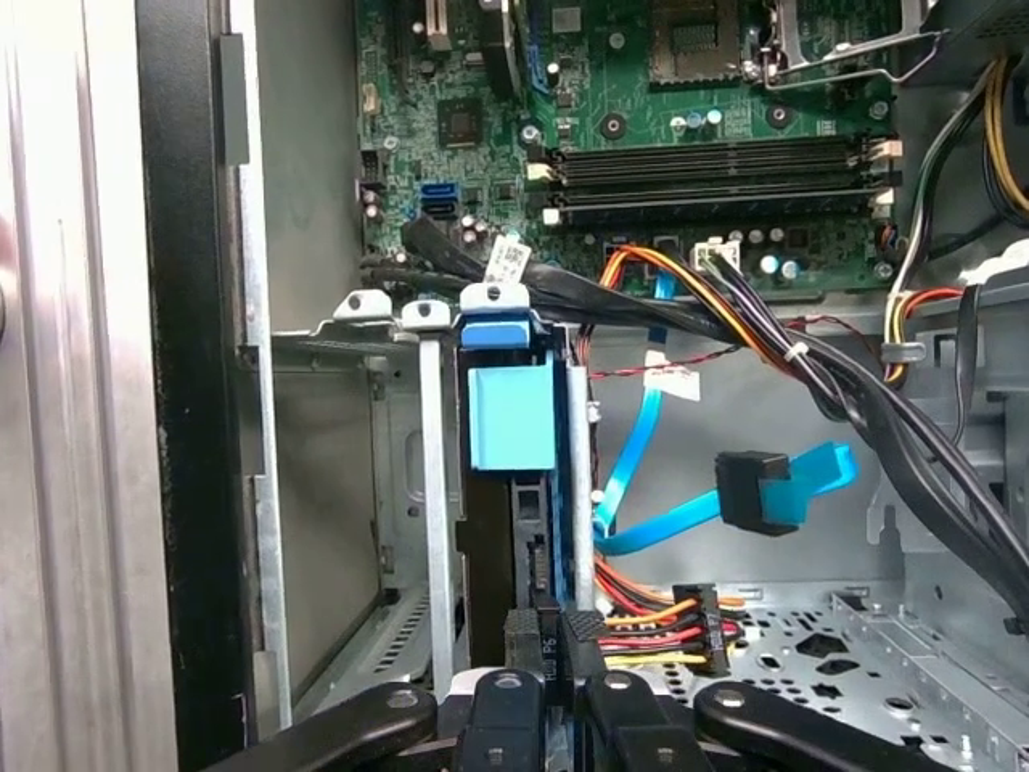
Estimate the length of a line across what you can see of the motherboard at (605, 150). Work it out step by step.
Actual size ≈ 23.4 cm
Edge pixels: (362, 150), (897, 150)
Size in pixels = 897 − 362 = 535 px
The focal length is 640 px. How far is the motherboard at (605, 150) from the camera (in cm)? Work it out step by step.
Depth = focal length × actual size ÷ size in pixels = 640 × 23.4 ÷ 535 = 28.0 cm
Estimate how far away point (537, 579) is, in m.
0.168
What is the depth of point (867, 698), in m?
0.218
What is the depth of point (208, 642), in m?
0.153
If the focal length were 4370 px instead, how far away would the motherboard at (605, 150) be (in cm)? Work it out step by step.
Depth = focal length × actual size ÷ size in pixels = 4370 × 23.4 ÷ 535 = 191.1 cm
